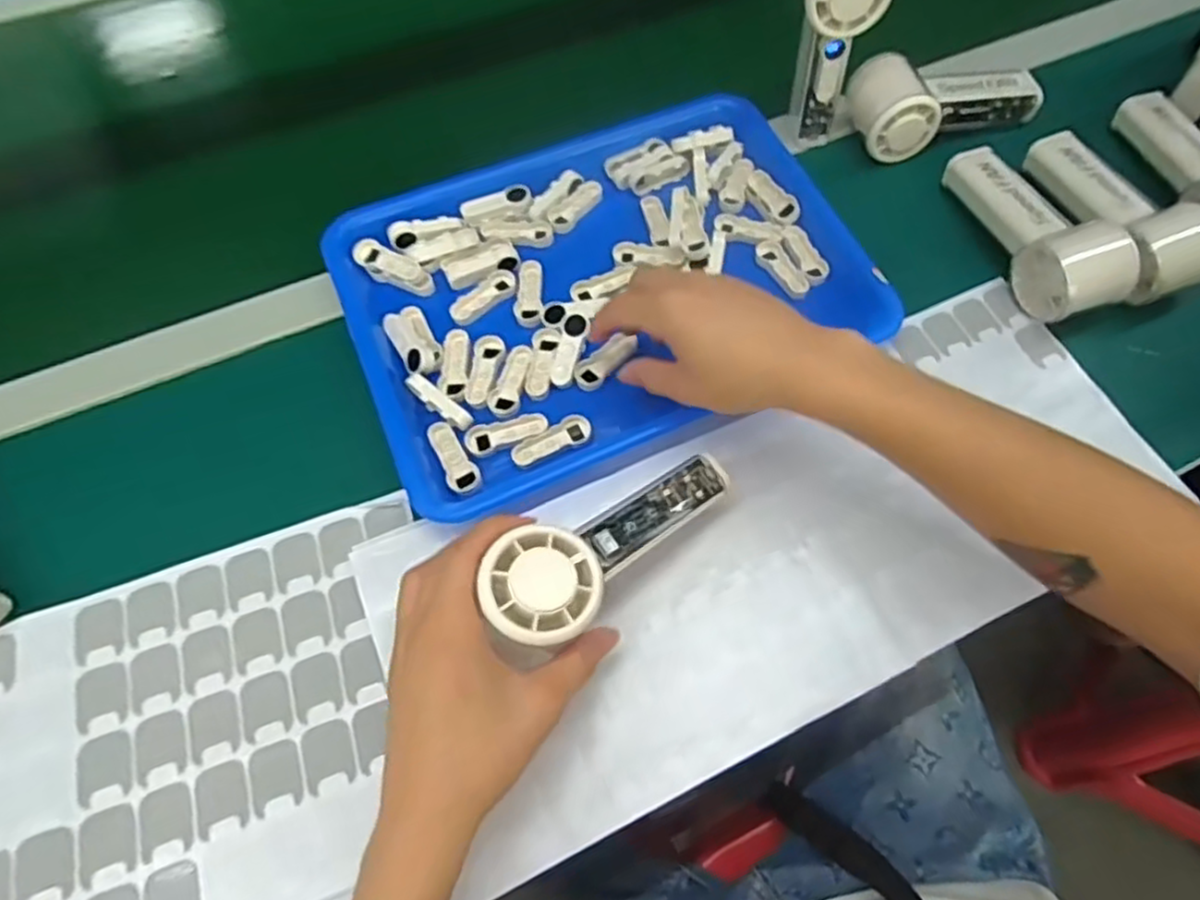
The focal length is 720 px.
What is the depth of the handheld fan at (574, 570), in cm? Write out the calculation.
Edges: (489, 633), (710, 456)
True size: about 14.7 cm
Size in the image = sqrt((710 - 489)^2 + (633 - 456)^2) = 283 px
Depth = focal length * true size / size in the image = 720 * 14.7 / 283 = 37.4 cm
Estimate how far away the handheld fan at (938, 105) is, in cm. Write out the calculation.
Edges: (854, 129), (1029, 72)
True size: about 14.6 cm
Size in the image = sqrt((1029 - 854)^2 + (129 - 72)^2) = 184 px
Depth = focal length * true size / size in the image = 720 * 14.6 / 184 = 57.1 cm
